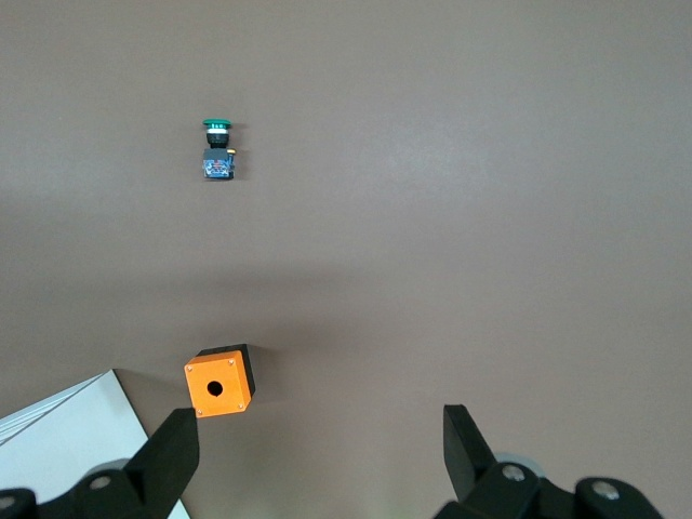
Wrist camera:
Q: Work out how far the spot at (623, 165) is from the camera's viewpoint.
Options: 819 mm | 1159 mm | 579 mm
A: 579 mm
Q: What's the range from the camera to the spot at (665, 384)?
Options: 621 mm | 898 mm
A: 621 mm
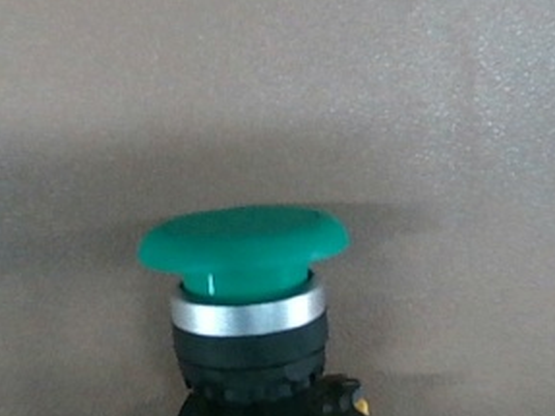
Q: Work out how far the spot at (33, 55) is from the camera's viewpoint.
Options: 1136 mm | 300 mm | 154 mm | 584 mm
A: 154 mm
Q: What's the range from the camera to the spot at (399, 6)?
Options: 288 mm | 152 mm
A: 152 mm
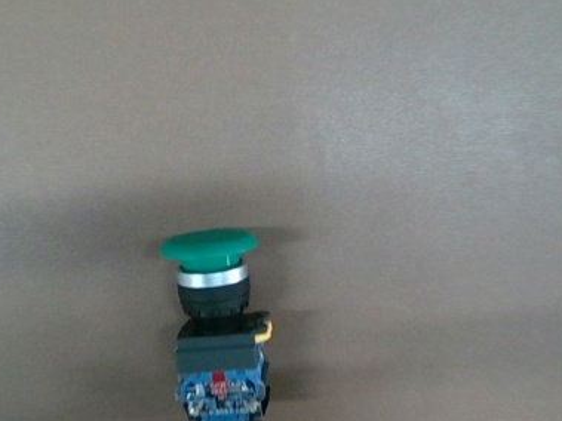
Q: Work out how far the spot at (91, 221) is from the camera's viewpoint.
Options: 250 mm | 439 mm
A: 250 mm
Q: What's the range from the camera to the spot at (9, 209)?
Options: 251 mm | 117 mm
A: 251 mm
